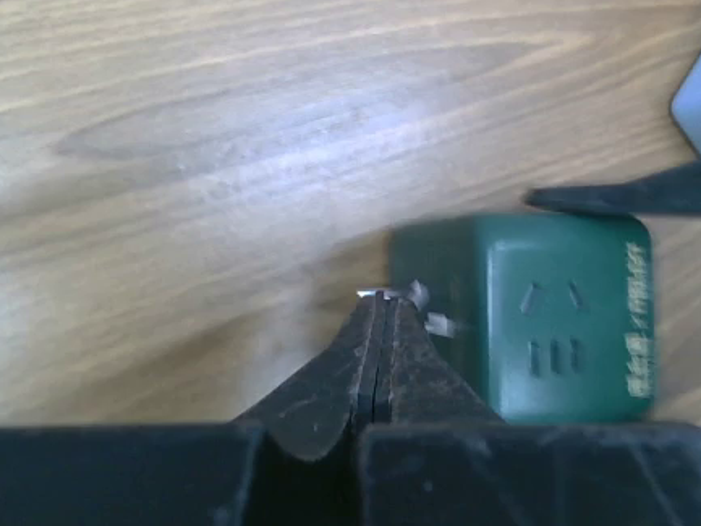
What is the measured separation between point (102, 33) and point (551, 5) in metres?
0.152

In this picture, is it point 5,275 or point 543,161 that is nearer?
point 5,275

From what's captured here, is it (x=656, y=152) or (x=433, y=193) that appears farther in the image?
(x=656, y=152)

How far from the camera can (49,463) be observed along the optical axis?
0.035 meters

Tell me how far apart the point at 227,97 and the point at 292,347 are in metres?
0.072

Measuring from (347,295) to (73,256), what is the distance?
0.244 feet

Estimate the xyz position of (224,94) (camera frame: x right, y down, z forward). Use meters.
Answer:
(-0.035, -0.046, 0.177)

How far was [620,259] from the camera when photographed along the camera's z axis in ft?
0.517

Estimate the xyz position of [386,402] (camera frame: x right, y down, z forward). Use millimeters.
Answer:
(5, 19, 87)

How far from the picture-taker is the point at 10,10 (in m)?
0.157

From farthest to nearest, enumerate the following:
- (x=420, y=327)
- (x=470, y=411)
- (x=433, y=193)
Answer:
(x=433, y=193) → (x=420, y=327) → (x=470, y=411)

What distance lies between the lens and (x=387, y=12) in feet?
0.643

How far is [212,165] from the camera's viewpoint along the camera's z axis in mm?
176

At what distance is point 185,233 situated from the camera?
174 mm

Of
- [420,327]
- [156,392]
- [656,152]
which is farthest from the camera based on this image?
[656,152]

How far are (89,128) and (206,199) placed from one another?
33 mm

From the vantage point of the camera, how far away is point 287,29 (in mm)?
184

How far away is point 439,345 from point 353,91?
8.2 cm

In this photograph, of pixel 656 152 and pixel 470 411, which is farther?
pixel 656 152

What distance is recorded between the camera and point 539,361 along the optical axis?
149 millimetres

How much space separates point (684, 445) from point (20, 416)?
162 mm

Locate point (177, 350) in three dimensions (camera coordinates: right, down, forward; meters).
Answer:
(-0.045, 0.023, 0.173)

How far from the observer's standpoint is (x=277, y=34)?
0.183 meters
